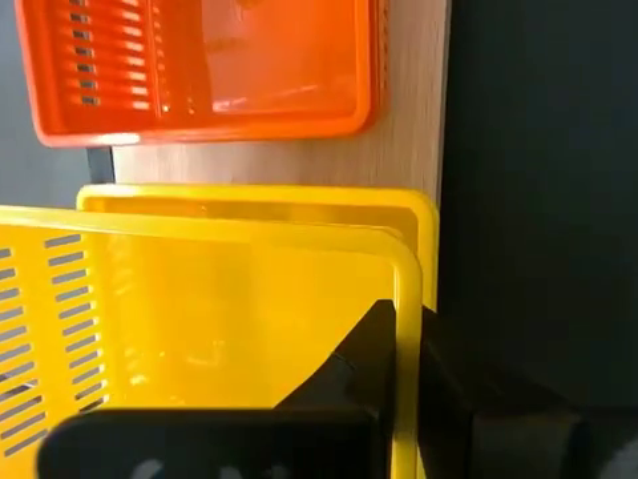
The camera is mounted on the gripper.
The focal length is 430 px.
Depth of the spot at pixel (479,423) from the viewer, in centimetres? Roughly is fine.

5 centimetres or so.

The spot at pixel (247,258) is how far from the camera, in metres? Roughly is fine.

Depth: 0.18 metres.

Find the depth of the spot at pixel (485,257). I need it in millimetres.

233 millimetres from the camera.

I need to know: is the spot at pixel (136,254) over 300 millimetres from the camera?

Nope.

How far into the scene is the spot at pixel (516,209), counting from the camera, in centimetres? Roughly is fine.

Close to 22 centimetres.

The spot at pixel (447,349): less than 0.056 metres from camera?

Nope.

